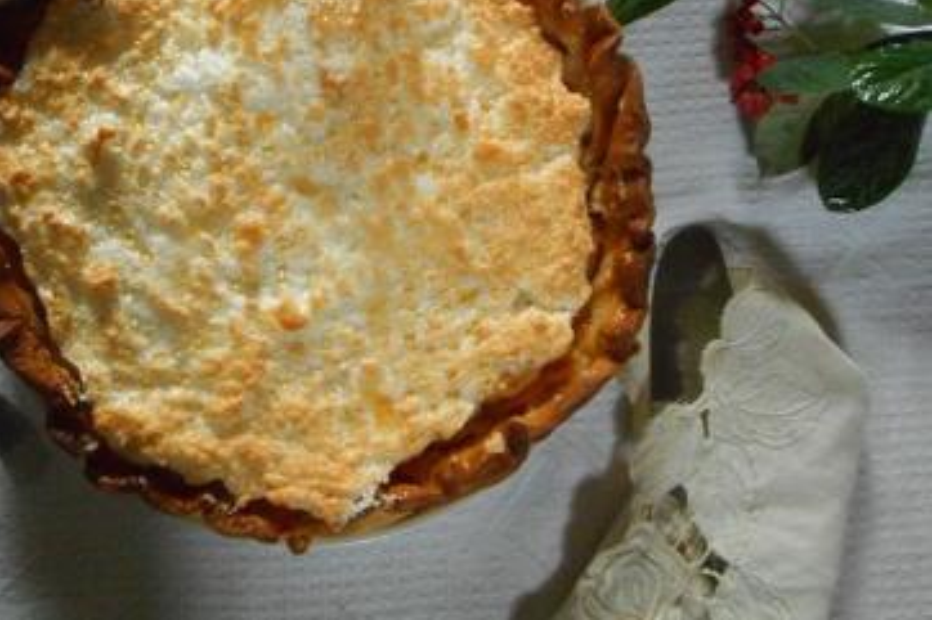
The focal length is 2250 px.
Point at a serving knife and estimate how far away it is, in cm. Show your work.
Position in the image: (686, 312)
Edges: (668, 402), (701, 225)
Apparent size = sqrt((701 - 668)**2 + (402 - 225)**2) = 180 px
Real size ~ 7.3 cm
Distance from the camera = focal length * real size / apparent size = 2250 * 7.3 / 180 = 91.2 cm
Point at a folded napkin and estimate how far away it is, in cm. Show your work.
Position in the image: (737, 477)
Edges: (675, 616), (809, 317)
Apparent size = sqrt((809 - 675)**2 + (616 - 317)**2) = 328 px
Real size ~ 13.0 cm
Distance from the camera = focal length * real size / apparent size = 2250 * 13.0 / 328 = 89.2 cm
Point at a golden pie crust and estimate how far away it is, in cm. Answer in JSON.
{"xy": [21, 304], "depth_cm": 83.5}
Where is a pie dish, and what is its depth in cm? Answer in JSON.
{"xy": [294, 204], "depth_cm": 84.7}
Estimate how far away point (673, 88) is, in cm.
91.9
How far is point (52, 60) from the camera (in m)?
0.84
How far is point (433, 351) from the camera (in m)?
0.84
